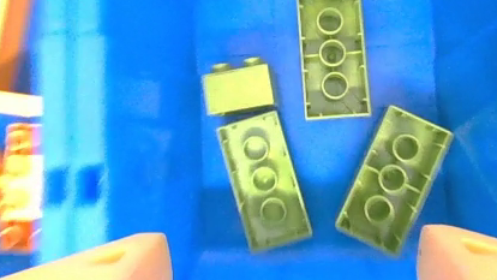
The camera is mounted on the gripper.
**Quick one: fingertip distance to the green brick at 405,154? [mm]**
141

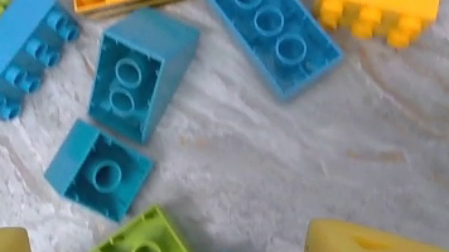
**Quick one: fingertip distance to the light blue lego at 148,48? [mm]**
122

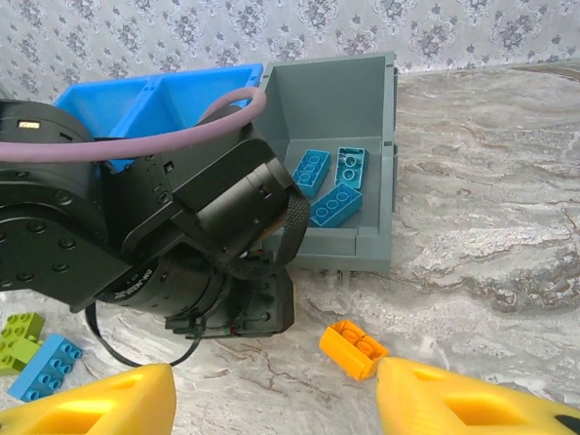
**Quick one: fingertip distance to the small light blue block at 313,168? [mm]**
400

